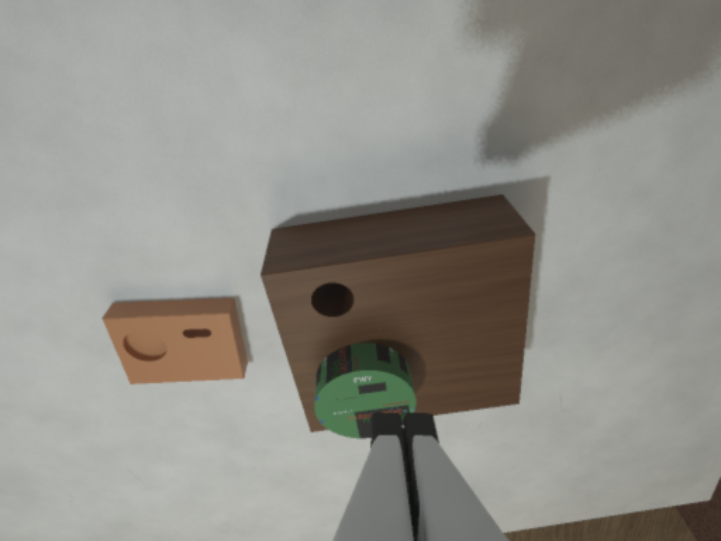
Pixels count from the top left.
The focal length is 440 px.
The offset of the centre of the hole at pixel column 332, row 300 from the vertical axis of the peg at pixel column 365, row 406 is 5.1 cm.
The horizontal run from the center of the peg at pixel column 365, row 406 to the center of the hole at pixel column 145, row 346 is 11.7 cm.
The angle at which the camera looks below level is 57°.
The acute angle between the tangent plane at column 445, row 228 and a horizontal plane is 90°.
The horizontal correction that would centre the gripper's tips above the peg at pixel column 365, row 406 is 7.3 cm.
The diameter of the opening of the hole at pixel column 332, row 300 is 1.9 cm.
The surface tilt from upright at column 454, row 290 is 90°.
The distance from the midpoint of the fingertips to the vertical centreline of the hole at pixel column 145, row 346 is 14.0 cm.
